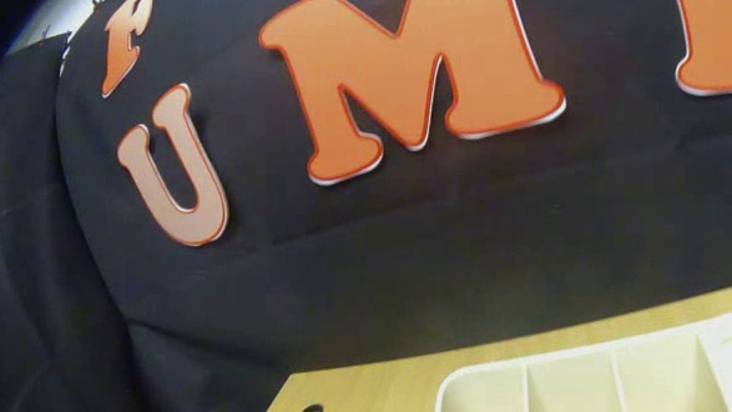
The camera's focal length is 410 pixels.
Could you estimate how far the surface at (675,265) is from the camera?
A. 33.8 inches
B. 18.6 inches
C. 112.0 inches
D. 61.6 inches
B
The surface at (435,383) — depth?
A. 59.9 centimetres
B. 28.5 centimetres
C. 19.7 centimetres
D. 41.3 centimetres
A
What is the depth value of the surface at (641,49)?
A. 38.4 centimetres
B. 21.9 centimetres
A
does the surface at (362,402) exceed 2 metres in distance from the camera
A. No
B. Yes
A
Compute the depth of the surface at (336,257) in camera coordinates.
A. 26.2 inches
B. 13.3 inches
A
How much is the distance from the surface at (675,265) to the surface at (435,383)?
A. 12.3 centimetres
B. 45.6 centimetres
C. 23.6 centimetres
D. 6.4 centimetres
B
